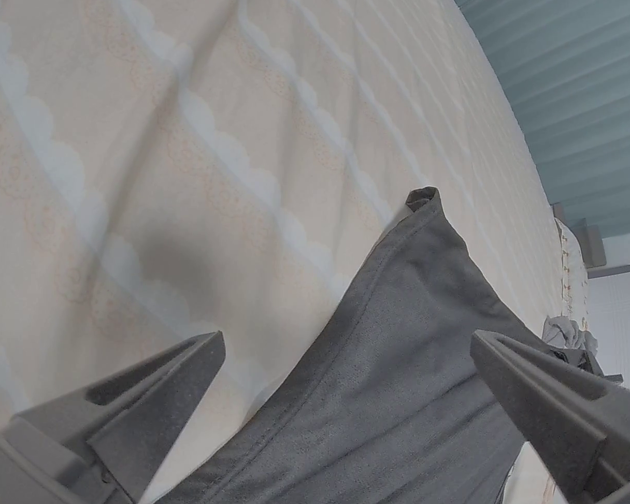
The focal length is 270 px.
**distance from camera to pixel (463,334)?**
It's 239 mm away.

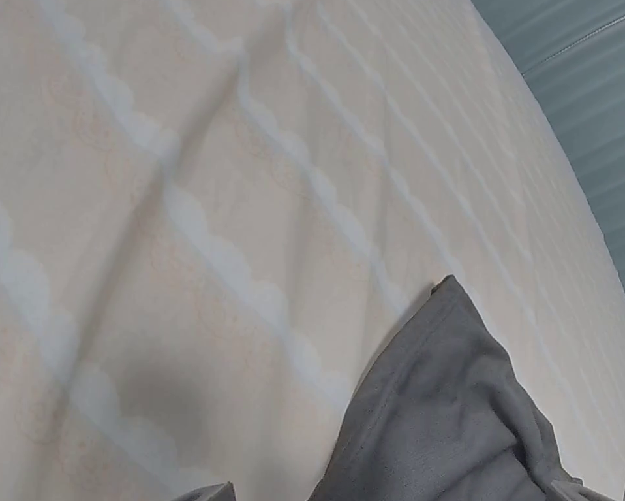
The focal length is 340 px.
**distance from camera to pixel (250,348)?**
It's 144 mm away.

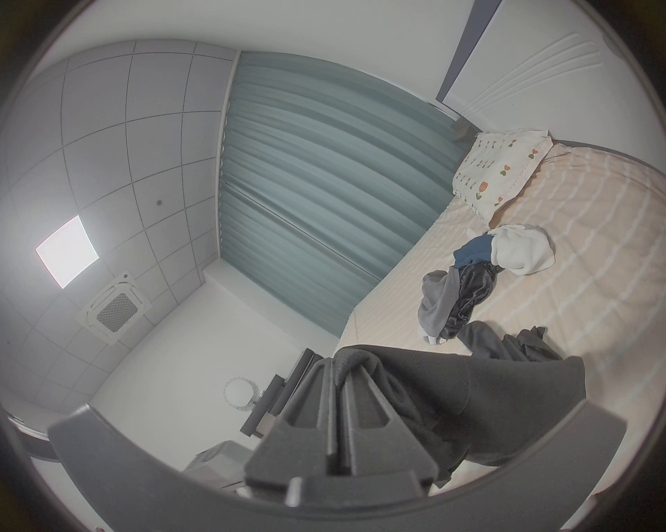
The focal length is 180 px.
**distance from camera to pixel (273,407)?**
It's 2058 mm away.

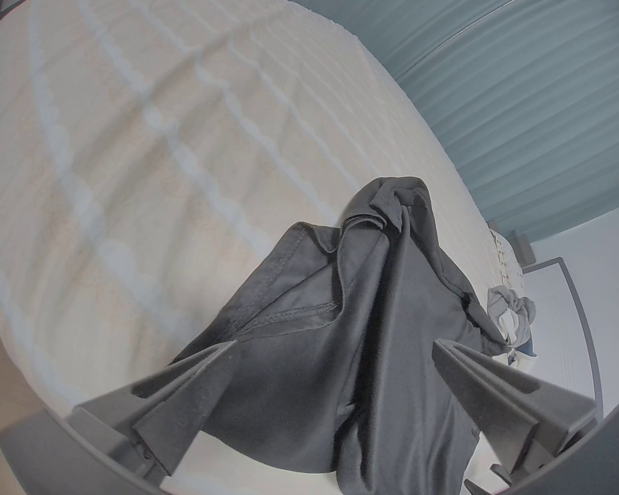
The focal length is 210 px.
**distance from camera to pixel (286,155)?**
It's 197 mm away.

